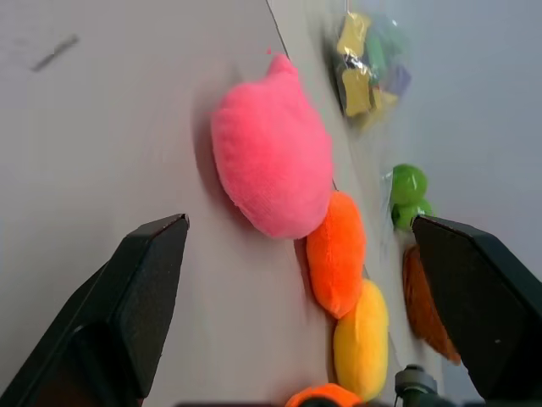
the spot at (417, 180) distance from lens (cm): 58
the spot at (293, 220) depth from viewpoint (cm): 19
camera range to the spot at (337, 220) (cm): 25
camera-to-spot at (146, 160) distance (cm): 15
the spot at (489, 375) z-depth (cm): 7
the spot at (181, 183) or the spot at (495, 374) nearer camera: spot at (495, 374)
